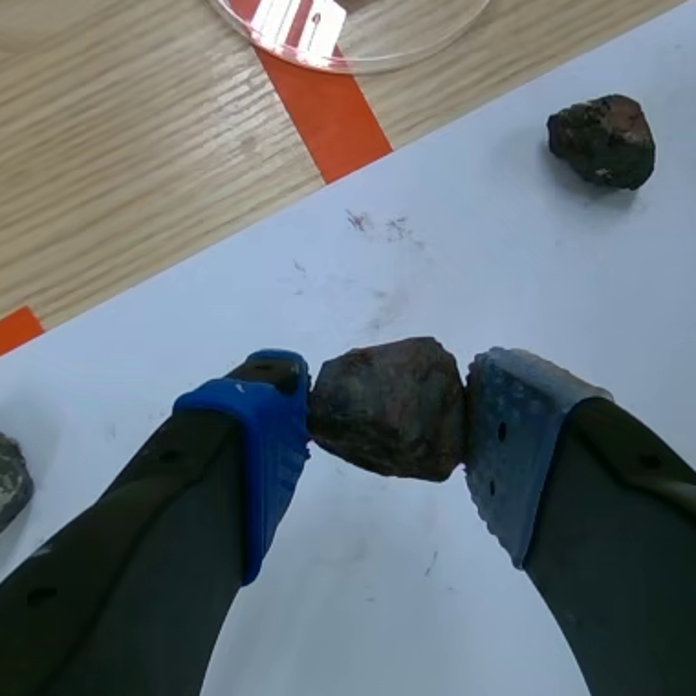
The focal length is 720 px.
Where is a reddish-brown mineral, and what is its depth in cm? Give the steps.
Position in the image: (389, 407)
Edge pixels: (310, 409), (464, 409)
Apparent size = 464 - 310 = 154 px
Actual size ≈ 3.0 cm
Depth = focal length · actual size / apparent size = 720 · 3.0 / 154 = 14.0 cm
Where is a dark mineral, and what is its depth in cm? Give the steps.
Position in the image: (603, 140)
Edge pixels: (562, 159), (651, 133)
Apparent size = √((651 - 562)² + (159 - 133)²) = 93 px
Actual size ≈ 2.2 cm
Depth = focal length · actual size / apparent size = 720 · 2.2 / 93 = 17.0 cm
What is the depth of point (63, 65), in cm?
18.6
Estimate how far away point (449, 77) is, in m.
0.192
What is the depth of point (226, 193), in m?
0.187
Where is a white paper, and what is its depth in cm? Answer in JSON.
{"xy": [687, 358], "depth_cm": 19.4}
